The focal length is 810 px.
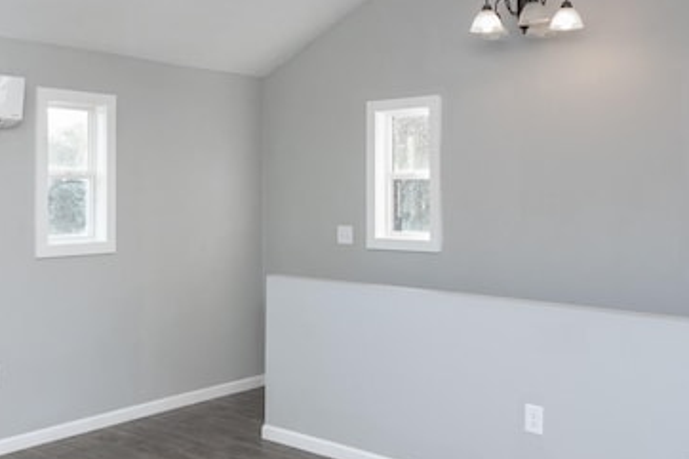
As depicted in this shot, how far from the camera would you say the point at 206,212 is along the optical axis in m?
5.77

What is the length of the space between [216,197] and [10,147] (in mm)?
1701

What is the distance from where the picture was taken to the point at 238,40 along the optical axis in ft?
17.8

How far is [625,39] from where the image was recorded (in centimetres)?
453

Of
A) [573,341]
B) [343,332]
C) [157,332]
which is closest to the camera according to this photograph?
[573,341]

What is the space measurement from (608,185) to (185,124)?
2787 millimetres

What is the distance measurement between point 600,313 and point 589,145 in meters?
1.34

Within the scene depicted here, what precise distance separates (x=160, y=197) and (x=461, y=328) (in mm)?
2360

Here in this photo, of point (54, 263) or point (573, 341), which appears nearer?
point (573, 341)

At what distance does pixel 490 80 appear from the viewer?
5.03 metres

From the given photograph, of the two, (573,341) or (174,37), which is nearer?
(573,341)

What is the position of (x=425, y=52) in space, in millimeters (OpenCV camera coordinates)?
(529, -1168, 5312)

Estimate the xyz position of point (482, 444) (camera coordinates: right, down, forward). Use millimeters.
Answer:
(654, 1028, 4050)

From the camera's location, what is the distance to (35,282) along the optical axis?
184 inches

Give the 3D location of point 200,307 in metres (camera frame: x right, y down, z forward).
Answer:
(-1.03, 0.56, 5.76)

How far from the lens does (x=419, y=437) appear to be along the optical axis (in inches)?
168

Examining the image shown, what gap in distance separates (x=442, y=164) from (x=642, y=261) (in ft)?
4.40

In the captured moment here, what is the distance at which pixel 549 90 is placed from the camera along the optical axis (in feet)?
15.8

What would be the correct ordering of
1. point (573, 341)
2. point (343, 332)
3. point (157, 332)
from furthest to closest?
point (157, 332), point (343, 332), point (573, 341)

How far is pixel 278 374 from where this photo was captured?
16.0 feet

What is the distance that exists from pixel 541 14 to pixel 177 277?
2.93 metres

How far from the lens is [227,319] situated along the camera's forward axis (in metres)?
5.97

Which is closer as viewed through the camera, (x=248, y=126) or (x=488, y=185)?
(x=488, y=185)
